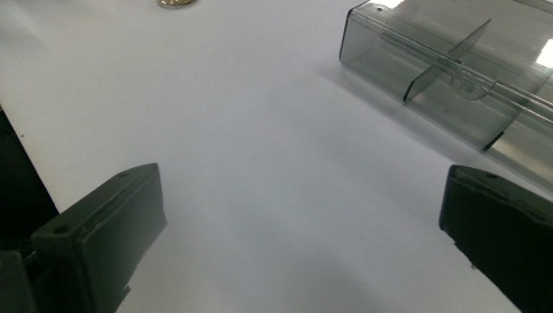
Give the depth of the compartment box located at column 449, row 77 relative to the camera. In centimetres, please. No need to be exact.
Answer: Approx. 17 cm
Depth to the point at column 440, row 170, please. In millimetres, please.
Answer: Approx. 176 mm
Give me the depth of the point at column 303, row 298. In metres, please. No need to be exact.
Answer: Approx. 0.13 m
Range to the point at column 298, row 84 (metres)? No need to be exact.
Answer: Approx. 0.22 m
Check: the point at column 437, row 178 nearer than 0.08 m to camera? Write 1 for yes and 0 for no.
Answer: 0
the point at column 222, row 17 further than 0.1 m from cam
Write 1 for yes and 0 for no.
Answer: 1
